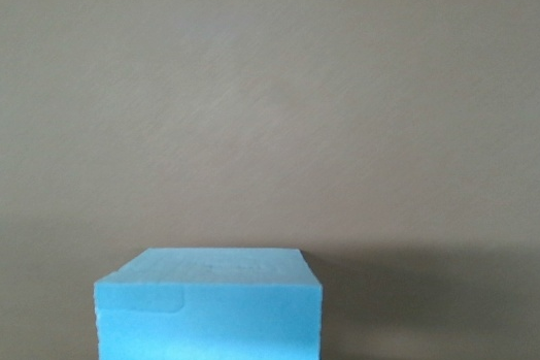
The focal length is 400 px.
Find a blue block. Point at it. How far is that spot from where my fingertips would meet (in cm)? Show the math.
Where the fingertips would meet: at (223, 356), depth ~ 16.4 cm
Blue block: at (209, 332), depth ~ 10.8 cm
Ahead = object depth - fingertip depth = 10.8 - 16.4 = -5.6 cm
Right of the fingertips ~ 0.0 cm
Down from the fingertips ~ -2.7 cm
Distance = sqrt(ahead**2 + right**2 + down**2) = sqrt((-5.6)**2 + 0.0**2 + (-2.7)**2) = 6.2 cm
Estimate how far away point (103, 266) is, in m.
0.176
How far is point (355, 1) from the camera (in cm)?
15.6
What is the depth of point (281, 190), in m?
0.164
